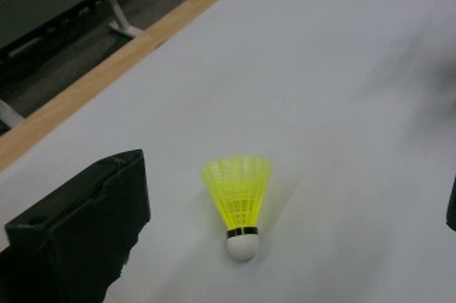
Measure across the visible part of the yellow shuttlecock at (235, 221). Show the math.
Actual span ≈ 8.3 cm
Endpoints: (235, 157), (235, 258)
Span in pixels = 258 - 157 = 101 px
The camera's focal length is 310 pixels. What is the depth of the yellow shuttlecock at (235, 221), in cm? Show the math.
Depth = focal length · actual span / span in pixels = 310 · 8.3 / 101 = 25.5 cm
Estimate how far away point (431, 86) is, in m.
0.350
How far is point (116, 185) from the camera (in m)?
0.075
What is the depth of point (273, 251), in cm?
25.9
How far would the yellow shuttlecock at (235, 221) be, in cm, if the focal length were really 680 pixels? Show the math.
Depth = focal length · actual span / span in pixels = 680 · 8.3 / 101 = 55.9 cm
